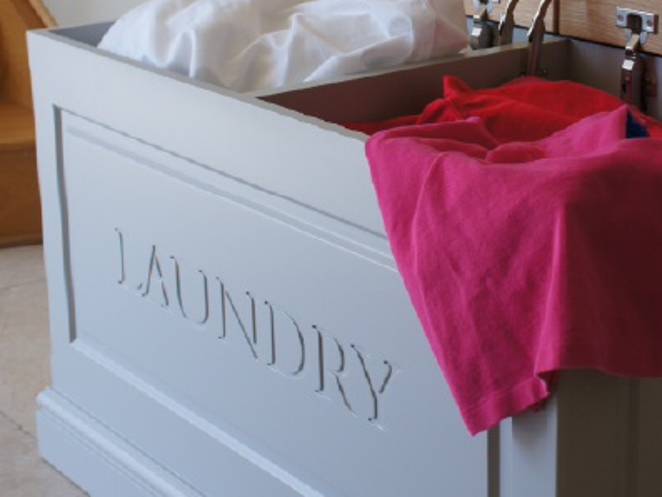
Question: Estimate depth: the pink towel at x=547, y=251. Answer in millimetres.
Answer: roughly 1665 millimetres

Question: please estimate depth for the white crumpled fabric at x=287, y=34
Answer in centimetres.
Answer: roughly 223.0 centimetres

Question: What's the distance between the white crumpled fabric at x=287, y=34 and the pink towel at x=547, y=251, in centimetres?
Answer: roughly 67.5 centimetres

